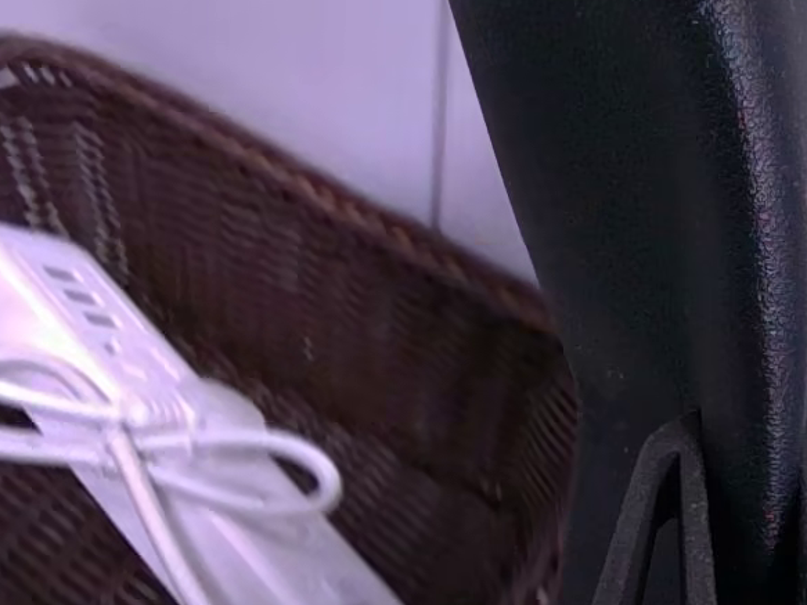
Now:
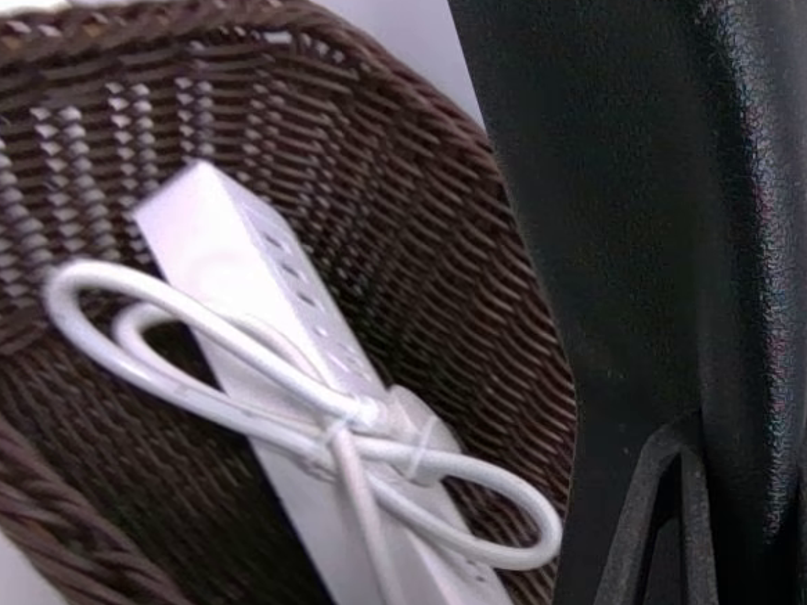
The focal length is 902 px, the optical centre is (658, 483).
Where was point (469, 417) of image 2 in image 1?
[295, 384]
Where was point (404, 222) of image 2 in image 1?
[185, 220]
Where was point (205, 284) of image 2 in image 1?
out of view
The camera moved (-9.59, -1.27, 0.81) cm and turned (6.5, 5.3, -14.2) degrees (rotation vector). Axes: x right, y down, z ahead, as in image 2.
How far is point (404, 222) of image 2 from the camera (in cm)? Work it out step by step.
In image 1: (185, 220)
Lens distortion: small
Corrected for the turn = (185, 220) rotated by (-6.5, -5.3, 14.2) degrees = (162, 198)
Disparity in x = 162 - 404 = -242 px
Pixels from centre = 162 - 658 = -496 px
Depth = (focal length · move right - pixels from centre · move ahead) / disparity = (902 · (-9.59) - (-496) · 0.81) / (-242) = (-8650.18 - (-401.76)) / (-242) = -8248.42 / (-242) = 34.1 cm
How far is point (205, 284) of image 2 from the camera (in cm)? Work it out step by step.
In image 1: out of view, so can't triangulate
Estimated depth ≈ 28.7 cm
